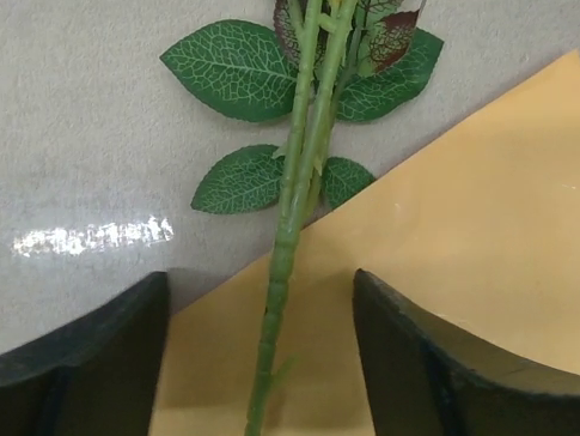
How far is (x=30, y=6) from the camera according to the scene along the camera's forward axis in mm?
150

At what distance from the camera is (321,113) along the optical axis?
137 mm

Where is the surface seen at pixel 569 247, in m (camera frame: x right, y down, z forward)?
(0.090, 0.009, 0.154)

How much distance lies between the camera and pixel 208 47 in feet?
0.447

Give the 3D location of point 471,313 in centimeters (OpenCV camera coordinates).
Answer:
(5.8, 3.1, 15.3)

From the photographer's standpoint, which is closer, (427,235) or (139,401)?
(139,401)

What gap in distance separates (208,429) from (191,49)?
4.63 inches

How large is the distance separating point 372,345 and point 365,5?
0.096m

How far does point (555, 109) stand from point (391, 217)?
0.063 metres

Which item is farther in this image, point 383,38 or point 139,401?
point 383,38

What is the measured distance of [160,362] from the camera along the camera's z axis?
0.433ft

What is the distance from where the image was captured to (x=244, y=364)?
0.150m

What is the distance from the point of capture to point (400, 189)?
15.2cm

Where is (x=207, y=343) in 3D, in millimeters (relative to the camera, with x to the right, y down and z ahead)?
(-27, 40, 150)

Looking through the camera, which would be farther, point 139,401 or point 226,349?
point 226,349

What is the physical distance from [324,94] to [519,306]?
0.301 ft

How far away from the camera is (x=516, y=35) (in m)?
0.155

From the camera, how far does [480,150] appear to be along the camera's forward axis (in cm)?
15.3

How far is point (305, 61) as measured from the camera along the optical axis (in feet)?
0.445

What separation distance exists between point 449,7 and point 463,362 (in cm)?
12.1

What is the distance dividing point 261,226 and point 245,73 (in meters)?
0.047
